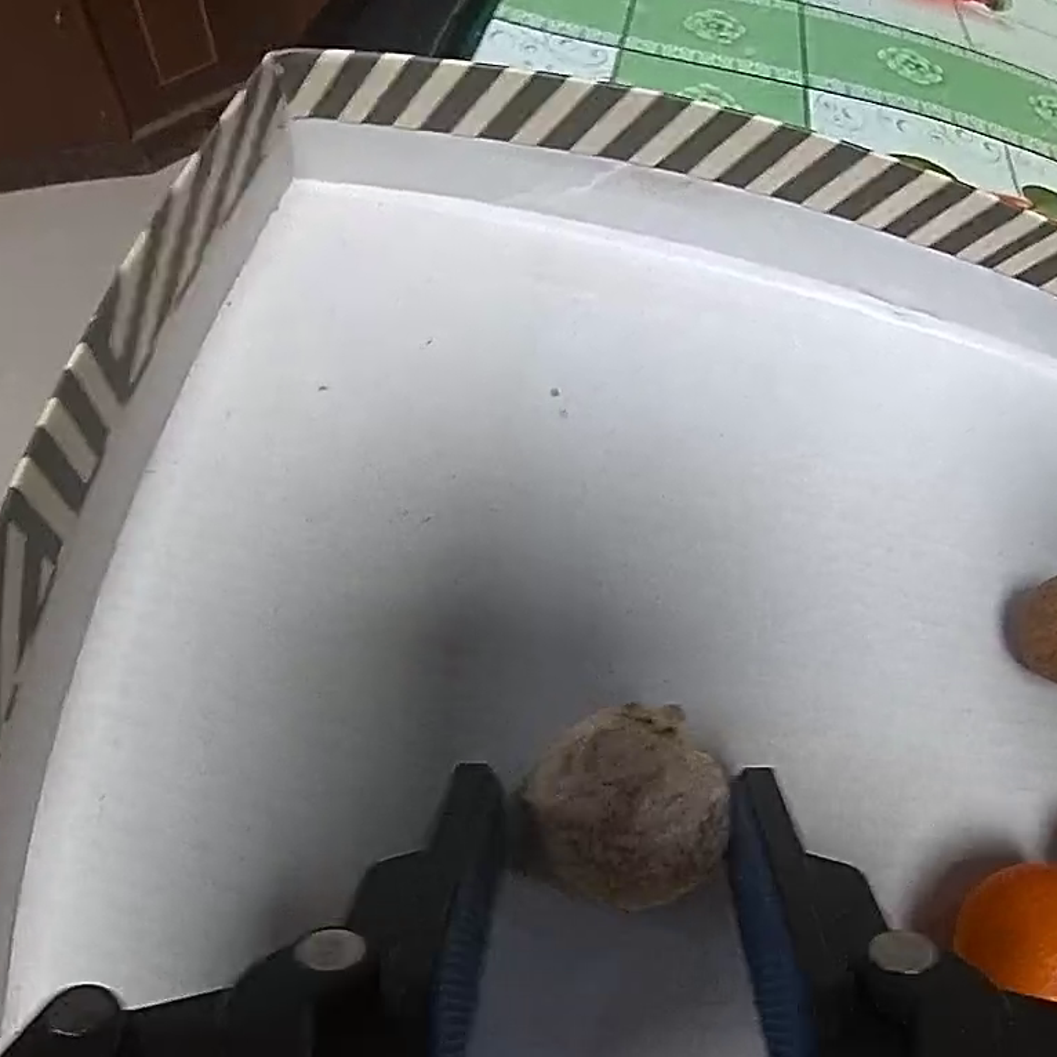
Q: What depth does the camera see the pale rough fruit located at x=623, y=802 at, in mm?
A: 116 mm
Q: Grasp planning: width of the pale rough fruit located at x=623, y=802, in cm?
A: 2.8 cm
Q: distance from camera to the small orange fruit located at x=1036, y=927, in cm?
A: 10.4 cm
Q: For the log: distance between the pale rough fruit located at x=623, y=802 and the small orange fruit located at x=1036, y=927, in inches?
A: 2.5 in
